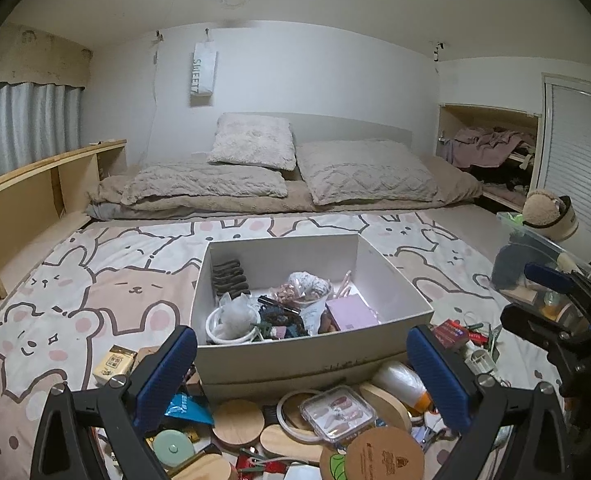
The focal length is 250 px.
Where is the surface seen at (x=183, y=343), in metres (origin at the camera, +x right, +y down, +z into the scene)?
(-0.048, 0.043, 0.093)

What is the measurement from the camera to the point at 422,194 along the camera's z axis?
1.099 m

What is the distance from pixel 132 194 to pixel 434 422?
1.086 m

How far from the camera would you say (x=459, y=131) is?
130.7cm

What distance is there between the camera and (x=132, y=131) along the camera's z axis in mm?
1086

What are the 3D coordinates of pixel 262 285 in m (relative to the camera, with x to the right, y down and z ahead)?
(-0.069, 0.095, 0.513)

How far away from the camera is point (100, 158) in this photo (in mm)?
1049

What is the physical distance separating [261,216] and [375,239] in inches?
17.17

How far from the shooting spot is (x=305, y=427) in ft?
0.772

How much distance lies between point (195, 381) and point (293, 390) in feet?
0.411

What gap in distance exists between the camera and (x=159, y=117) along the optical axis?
3.600ft

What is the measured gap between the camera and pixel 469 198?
1.174 meters

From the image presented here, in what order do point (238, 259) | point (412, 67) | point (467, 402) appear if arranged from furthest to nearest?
point (412, 67), point (238, 259), point (467, 402)

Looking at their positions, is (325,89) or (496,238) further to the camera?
(325,89)

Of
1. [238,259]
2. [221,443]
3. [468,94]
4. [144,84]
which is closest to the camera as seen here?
[221,443]

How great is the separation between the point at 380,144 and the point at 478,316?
1083 mm

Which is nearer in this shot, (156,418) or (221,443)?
(156,418)

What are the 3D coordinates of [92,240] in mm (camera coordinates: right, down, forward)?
(-683, -12, 644)

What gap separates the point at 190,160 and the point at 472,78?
1.668 meters

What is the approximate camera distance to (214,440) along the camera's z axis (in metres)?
0.220

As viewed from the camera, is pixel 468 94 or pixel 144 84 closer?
pixel 144 84

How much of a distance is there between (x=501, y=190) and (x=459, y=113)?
0.691m

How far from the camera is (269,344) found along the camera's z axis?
244mm
